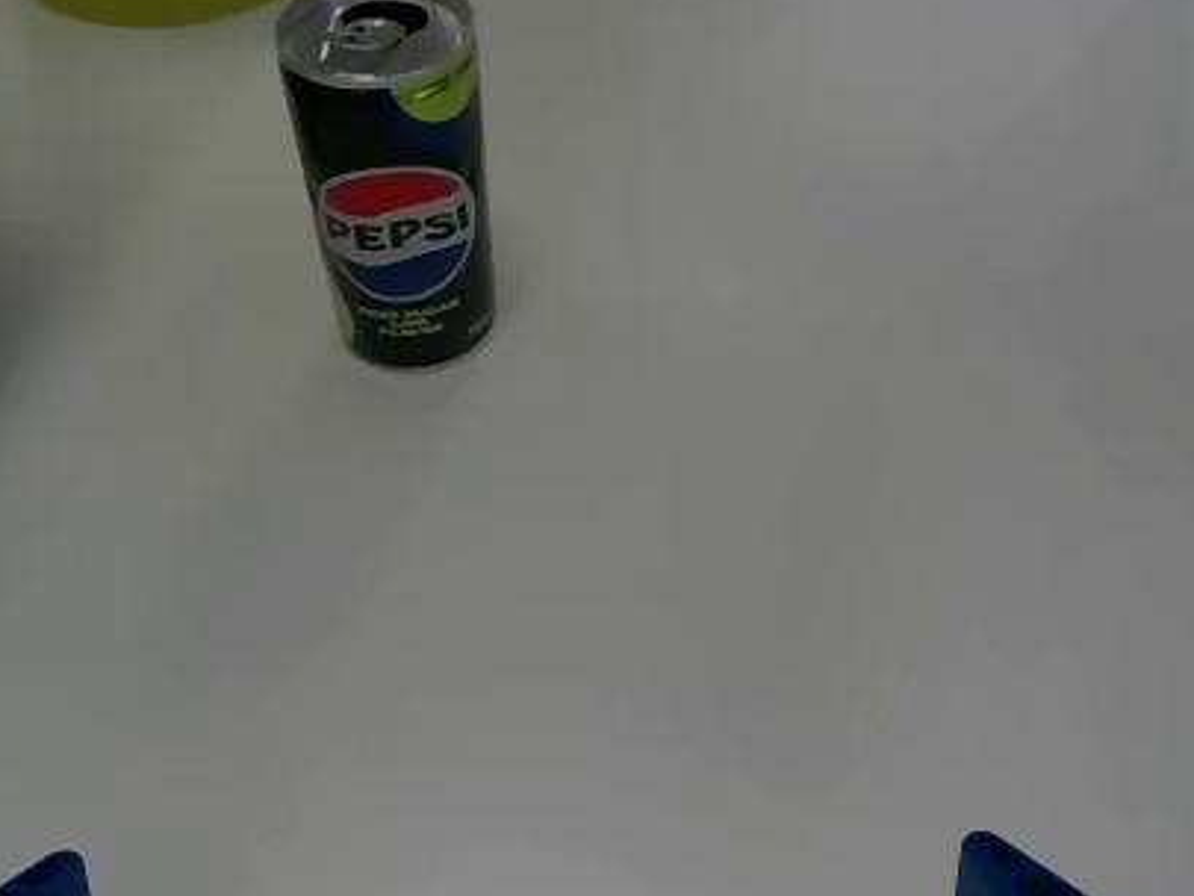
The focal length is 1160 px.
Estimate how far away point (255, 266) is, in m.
0.400
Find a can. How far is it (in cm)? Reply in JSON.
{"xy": [384, 104], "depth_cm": 28.9}
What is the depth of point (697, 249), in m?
0.397
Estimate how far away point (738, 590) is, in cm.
32.0
